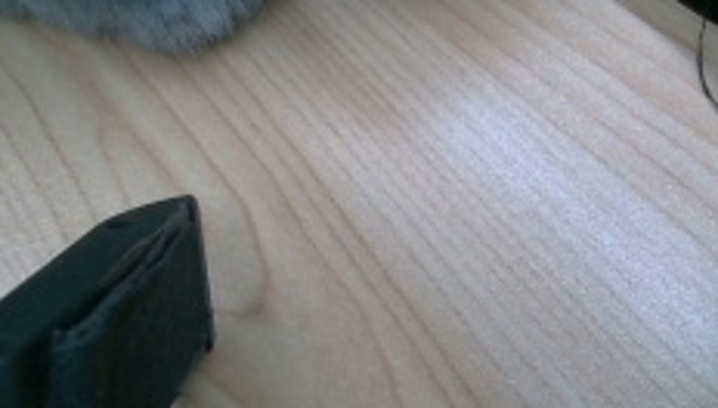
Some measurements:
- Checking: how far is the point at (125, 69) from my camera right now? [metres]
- Somewhere near 0.125 metres.
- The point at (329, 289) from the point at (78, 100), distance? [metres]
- I'd say 0.057 metres.
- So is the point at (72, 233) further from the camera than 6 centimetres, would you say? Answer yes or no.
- Yes
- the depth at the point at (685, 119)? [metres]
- The point at (685, 119) sits about 0.109 metres away.
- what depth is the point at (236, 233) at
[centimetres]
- 10.9 centimetres from the camera.
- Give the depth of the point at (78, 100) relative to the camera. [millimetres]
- Around 123 millimetres.
